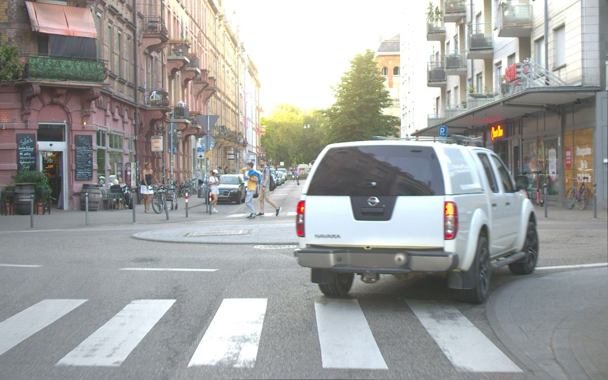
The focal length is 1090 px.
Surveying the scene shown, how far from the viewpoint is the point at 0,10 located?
37.1 m

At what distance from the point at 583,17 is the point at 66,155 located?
23.5 metres

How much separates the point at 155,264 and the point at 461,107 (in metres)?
39.9

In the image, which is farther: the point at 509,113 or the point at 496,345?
the point at 509,113

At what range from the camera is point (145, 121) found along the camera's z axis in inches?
1949

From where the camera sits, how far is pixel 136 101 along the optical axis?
46417 millimetres

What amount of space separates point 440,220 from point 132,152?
122 ft

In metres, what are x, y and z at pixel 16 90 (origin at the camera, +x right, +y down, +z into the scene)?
(-9.75, -3.26, 37.06)

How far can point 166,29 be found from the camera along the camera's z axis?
5791cm

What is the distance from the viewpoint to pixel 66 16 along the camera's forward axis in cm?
3758

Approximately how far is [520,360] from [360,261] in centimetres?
257

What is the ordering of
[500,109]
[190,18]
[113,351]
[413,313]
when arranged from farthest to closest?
[190,18]
[500,109]
[413,313]
[113,351]

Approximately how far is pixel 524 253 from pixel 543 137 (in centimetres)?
2726

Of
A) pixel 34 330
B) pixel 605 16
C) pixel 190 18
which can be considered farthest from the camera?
pixel 190 18

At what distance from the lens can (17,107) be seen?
37.1 metres

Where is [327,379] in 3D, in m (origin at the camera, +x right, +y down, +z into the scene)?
(0.18, 1.37, 7.73)

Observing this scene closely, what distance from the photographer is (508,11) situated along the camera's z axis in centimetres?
4036

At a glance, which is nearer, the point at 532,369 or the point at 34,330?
the point at 532,369

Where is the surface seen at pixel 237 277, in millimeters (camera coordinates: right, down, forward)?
(-856, 1209, 14445)

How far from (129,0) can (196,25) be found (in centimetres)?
2661

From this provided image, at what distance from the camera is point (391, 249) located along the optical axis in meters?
10.9

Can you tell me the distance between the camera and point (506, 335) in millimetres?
9842
